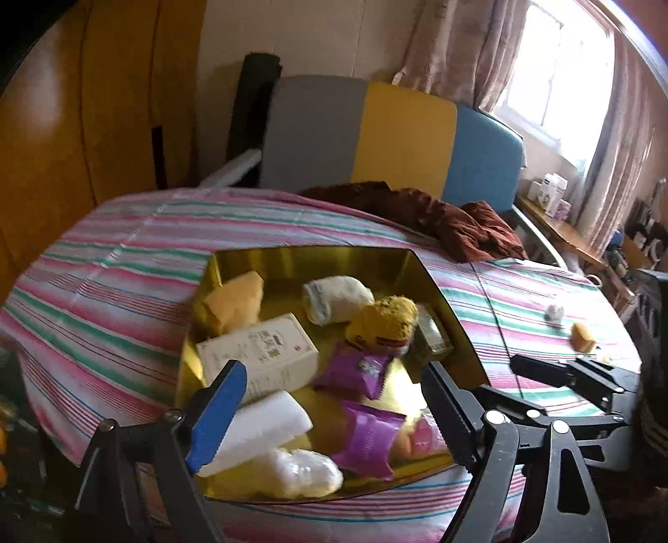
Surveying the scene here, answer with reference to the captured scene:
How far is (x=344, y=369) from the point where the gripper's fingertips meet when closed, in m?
0.103

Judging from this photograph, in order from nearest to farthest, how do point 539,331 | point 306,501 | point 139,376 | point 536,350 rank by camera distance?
point 306,501 < point 139,376 < point 536,350 < point 539,331

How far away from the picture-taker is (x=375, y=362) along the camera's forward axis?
23.2 cm

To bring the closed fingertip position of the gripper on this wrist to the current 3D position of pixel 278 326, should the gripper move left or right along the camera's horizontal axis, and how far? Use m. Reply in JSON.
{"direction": "left", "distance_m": 0.047}

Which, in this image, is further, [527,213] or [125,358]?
[527,213]

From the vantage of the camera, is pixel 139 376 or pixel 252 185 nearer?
pixel 139 376

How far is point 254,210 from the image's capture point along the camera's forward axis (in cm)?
48.8

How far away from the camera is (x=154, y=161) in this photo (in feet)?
2.679

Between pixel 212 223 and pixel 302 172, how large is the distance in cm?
61.9

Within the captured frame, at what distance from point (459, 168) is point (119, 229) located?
45.04 inches

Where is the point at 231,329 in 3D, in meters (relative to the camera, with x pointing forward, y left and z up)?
(0.239, 0.100, -0.037)

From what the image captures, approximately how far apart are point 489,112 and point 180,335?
1398 mm

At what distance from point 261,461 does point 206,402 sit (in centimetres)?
11.6

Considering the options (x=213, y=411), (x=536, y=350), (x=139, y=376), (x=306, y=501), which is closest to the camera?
(x=213, y=411)

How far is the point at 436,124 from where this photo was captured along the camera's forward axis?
0.790m

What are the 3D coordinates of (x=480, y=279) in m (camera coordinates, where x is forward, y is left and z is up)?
(0.424, -0.278, 0.025)

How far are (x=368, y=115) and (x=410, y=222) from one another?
61.4 cm

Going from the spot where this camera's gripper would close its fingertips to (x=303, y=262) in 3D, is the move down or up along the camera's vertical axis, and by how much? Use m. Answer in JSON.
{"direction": "up", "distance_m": 0.074}

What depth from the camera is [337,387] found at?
0.800 feet

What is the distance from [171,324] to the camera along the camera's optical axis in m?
0.269

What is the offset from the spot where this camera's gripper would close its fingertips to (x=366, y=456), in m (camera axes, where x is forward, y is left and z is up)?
(0.032, -0.026, -0.087)

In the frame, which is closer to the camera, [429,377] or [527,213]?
[429,377]

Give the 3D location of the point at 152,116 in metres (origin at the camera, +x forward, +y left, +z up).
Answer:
(0.676, 0.751, 0.732)

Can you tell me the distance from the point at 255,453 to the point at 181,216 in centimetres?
47.8

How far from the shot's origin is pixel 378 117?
803 millimetres

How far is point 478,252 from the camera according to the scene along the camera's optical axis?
43.4 cm

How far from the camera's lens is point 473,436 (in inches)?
2.47
